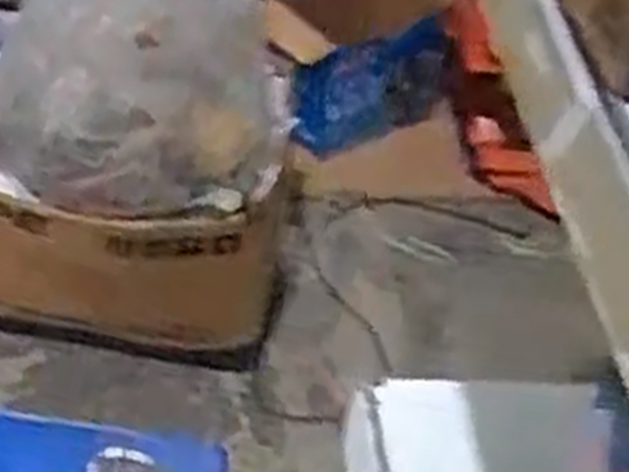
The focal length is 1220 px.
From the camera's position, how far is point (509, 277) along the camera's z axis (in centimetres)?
183.1

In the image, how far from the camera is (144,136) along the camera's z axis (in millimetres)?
1319

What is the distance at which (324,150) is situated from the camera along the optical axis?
1975 mm

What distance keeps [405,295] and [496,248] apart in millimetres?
154

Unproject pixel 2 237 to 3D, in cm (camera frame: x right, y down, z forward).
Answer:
(-37.6, 0.4, 144.6)

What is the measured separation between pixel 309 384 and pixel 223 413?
196 millimetres

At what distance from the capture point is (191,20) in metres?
1.409

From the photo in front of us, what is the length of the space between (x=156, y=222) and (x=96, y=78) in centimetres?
17.7

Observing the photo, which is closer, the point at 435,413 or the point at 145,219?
the point at 435,413

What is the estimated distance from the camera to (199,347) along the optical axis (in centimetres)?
156.3

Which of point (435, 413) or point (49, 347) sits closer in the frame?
point (435, 413)

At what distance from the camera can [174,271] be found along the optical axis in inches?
56.23

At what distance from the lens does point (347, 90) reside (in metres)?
1.862

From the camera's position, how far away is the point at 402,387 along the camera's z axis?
2.875 feet

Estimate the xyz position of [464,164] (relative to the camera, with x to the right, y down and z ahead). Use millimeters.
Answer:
(225, -111, 1911)

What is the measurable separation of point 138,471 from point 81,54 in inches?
18.70

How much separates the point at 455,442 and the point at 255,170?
613mm

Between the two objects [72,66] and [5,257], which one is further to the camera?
[5,257]

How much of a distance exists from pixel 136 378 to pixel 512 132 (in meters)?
0.685

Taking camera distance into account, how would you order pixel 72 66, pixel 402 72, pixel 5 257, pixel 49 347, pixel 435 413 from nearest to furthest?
pixel 435 413 → pixel 72 66 → pixel 5 257 → pixel 49 347 → pixel 402 72

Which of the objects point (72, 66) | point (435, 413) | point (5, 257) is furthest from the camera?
point (5, 257)

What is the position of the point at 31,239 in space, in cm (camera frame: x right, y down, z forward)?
(-33.6, 0.5, 142.8)

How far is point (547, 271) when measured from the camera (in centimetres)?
181.8
